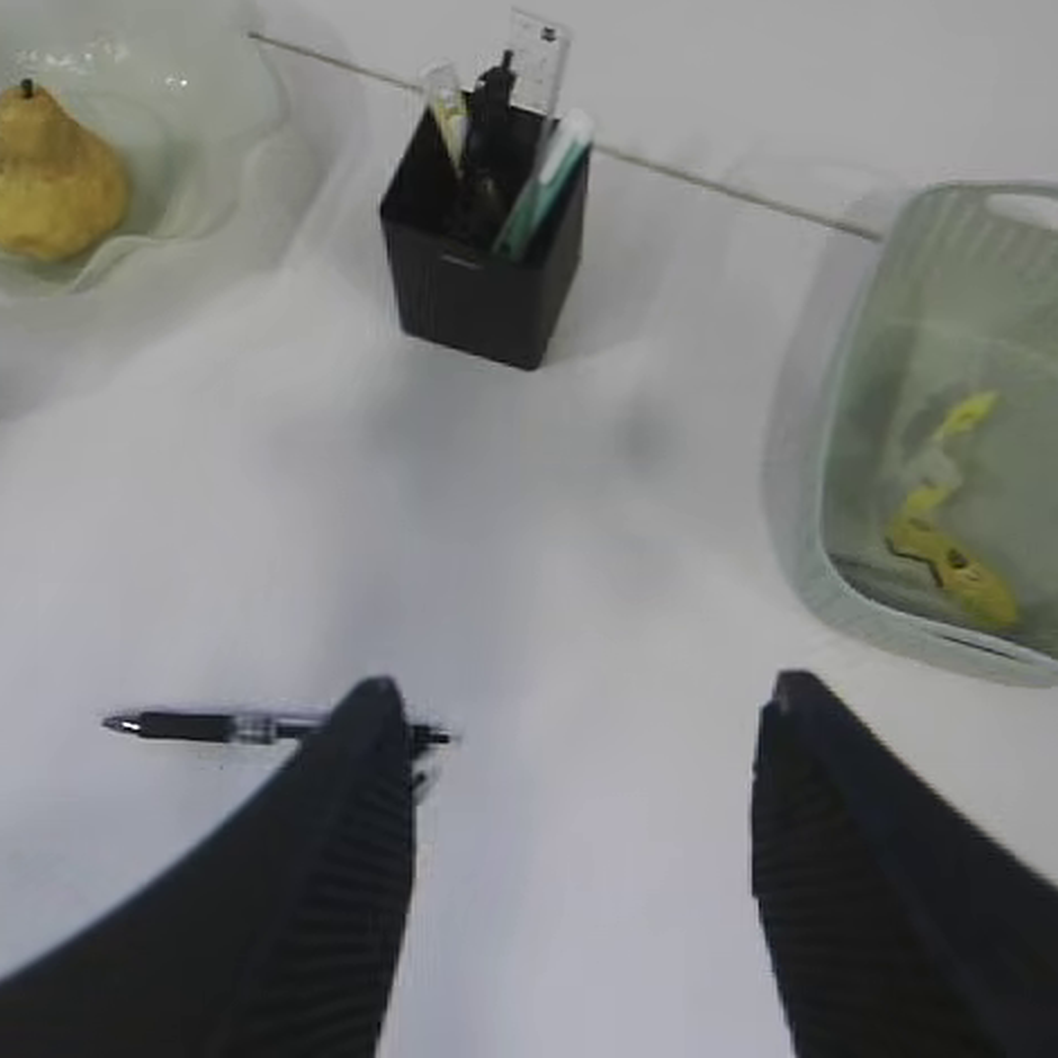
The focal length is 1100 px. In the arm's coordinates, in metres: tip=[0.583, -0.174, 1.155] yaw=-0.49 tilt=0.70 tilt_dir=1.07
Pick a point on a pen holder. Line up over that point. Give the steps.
Pen holder: pixel (476, 302)
Spot straight below the gripper: (555, 763)
Offset right in the image ≈ -0.036 m
Offset up in the image ≈ 0.205 m
Image right, in the arm's axes = (cos(yaw), sin(yaw)) = (cos(-0.49), sin(-0.49)) = (0.882, -0.471)
Image up, in the arm's axes = (-sin(yaw), cos(yaw)) = (0.471, 0.882)
Move = offset right × image right + offset up × image up = -0.036 × (0.882, -0.471) + 0.205 × (0.471, 0.882) = (0.065, 0.198) m
Target = tip + move = (0.583, -0.174) + (0.065, 0.198) = (0.648, 0.024) m
Distance to move = √(0.065² + 0.198²) = 0.208 m
Lined up to begin with (within 0.02 m)? 0.208 ≥ 0.02, so no
